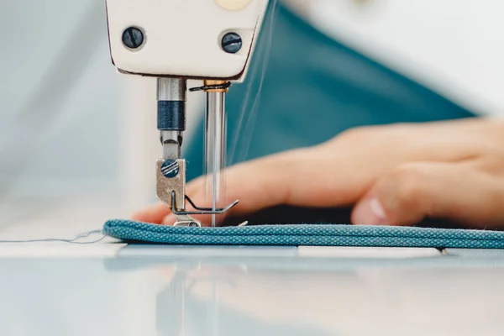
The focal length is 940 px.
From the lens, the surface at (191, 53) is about 36 cm away.
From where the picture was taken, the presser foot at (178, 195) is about 38 cm away.
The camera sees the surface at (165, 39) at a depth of 36 cm.
